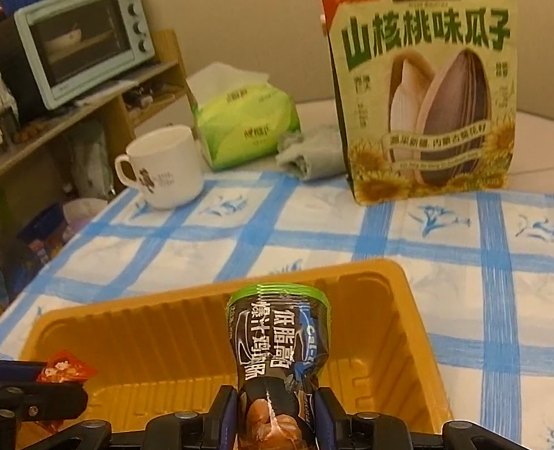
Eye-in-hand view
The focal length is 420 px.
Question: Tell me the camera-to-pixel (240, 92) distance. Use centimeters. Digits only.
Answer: 57.6

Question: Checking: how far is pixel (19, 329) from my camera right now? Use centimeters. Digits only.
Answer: 38.0

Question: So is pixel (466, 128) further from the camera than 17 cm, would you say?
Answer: Yes.

